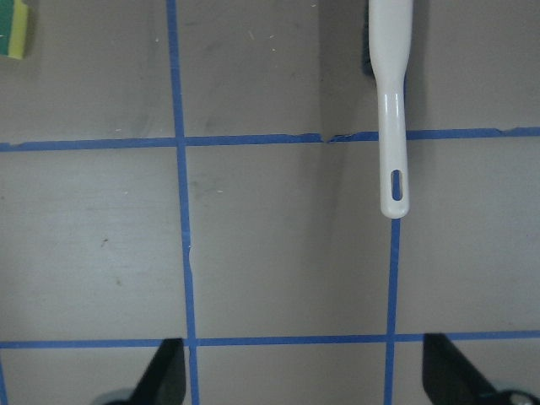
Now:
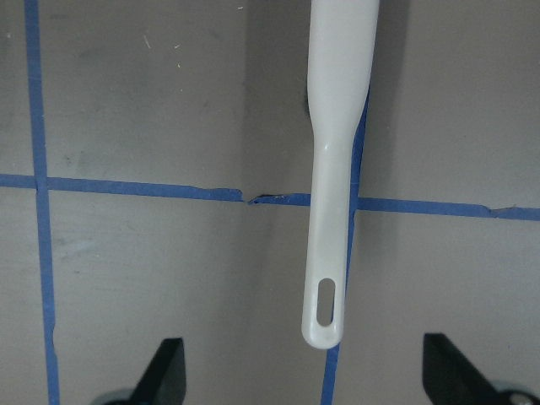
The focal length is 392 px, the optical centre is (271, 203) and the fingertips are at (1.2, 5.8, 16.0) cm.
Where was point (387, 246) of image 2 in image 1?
[428, 164]
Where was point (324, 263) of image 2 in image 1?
[393, 161]
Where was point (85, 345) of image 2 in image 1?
[212, 262]
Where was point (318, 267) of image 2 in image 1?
[389, 164]
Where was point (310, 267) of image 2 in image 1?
[383, 166]
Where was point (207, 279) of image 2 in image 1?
[299, 202]
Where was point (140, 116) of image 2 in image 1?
[248, 87]
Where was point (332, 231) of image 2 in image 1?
[396, 141]
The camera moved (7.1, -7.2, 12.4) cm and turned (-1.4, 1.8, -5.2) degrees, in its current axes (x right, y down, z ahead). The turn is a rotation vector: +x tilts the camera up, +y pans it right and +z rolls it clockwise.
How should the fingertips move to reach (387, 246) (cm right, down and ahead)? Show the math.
Same point in image 1: (428, 164)
Lens distortion: small
Corrected for the turn = (428, 164) rotated by (1.4, -1.8, 5.2) degrees = (418, 169)
Disparity in y = 169 − 246 = -77 px
Pixels from centre = 169 − 203 = -34 px
Depth = (focal length × move down − pixels from centre × move ahead) ÷ disparity = (392 × (-7.2) − (-34) × 12.4) ÷ (-77) = (-2822.4 − (-421.6)) ÷ (-77) = -2400.8 ÷ (-77) = 31.2 cm
Right of the camera = (x − centre x) × depth ÷ focal length = (387 − 271) × 31.2 ÷ 392 = 9.2 cm
Down from the camera = (y − centre y) × depth ÷ focal length = (246 − 203) × 31.2 ÷ 392 = 3.4 cm
From the fingertips = (right, down, depth) − fingertips = (9.2, 3.4, 31.2) − (1.2, 5.8, 16.0) = (8.0, -2.4, 15.2) cm
If I closed now, would that point be between the fingertips? no
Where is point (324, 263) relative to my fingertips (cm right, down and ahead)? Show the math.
Same point in image 1: (393, 161)
Lens distortion: small
Corrected for the turn = (393, 161) rotated by (1.4, -1.8, 5.2) degrees = (384, 162)
Disparity in y = 162 − 263 = -101 px
Pixels from centre = 162 − 203 = -41 px
Depth = (focal length × move down − pixels from centre × move ahead) ÷ disparity = (392 × (-7.2) − (-41) × 12.4) ÷ (-101) = (-2822.4 − (-508.4)) ÷ (-101) = -2314 ÷ (-101) = 22.9 cm
Right of the camera = (x − centre x) × depth ÷ focal length = (324 − 271) × 22.9 ÷ 392 = 3.1 cm
Down from the camera = (y − centre y) × depth ÷ focal length = (263 − 203) × 22.9 ÷ 392 = 3.5 cm
From the fingertips = (right, down, depth) − fingertips = (3.1, 3.5, 22.9) − (1.2, 5.8, 16.0) = (1.9, -2.3, 6.9) cm
If I closed now, would that point be between the fingertips? no
